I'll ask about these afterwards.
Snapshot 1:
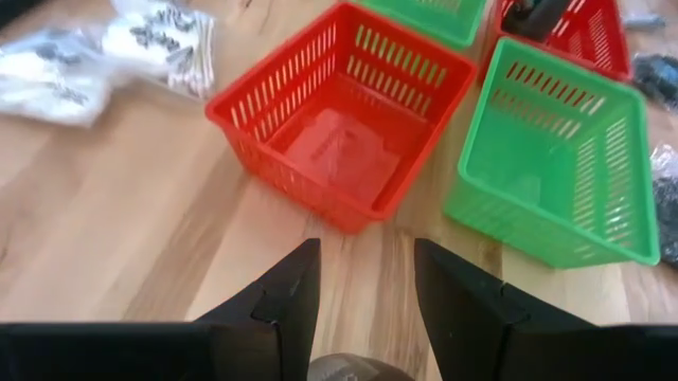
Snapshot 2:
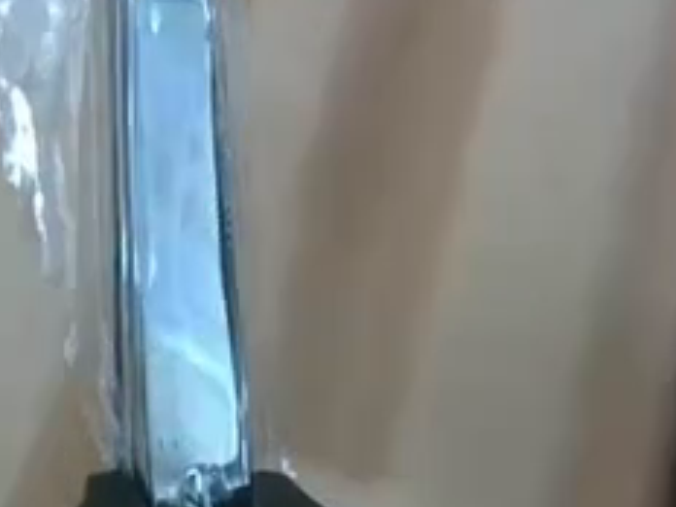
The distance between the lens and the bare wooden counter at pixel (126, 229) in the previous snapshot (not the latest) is 19.9 centimetres.
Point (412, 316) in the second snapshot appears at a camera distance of 16.5 centimetres.
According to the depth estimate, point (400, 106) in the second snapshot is 17.1 centimetres from the camera.
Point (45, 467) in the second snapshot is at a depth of 13.4 centimetres.
